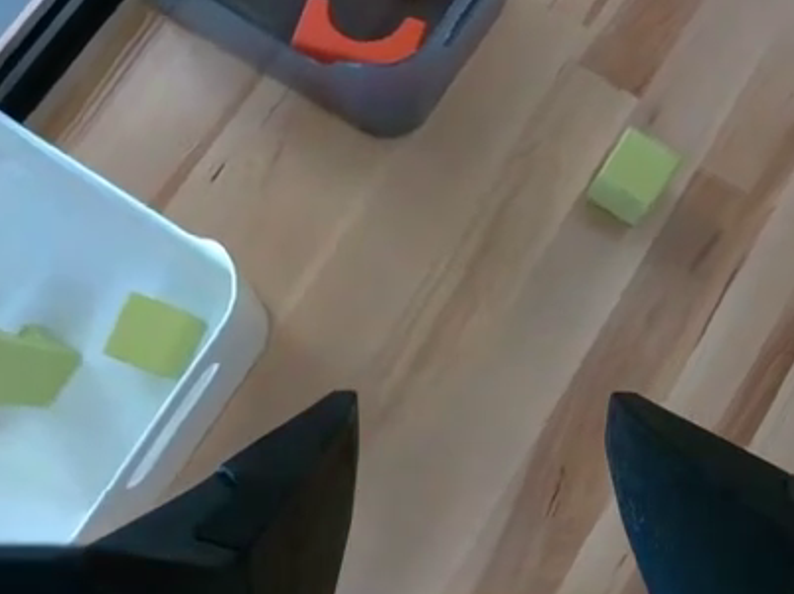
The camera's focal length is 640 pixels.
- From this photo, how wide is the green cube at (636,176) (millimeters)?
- about 31 mm
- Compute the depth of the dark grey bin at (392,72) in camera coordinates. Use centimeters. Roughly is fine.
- about 27 cm
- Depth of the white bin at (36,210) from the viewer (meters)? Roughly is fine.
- about 0.33 m
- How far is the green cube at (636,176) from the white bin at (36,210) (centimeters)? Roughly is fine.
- about 30 cm
